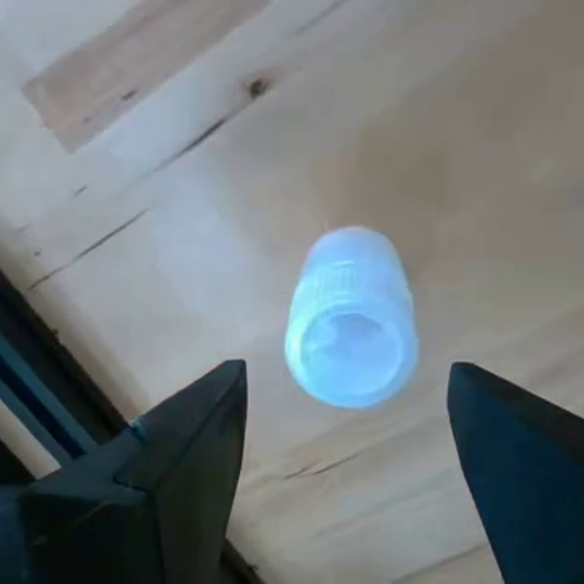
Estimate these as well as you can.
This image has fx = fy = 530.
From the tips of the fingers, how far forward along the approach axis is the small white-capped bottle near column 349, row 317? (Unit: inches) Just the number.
0.7
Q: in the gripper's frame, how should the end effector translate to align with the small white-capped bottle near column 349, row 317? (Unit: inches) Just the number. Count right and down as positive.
(+0.0, -0.3)
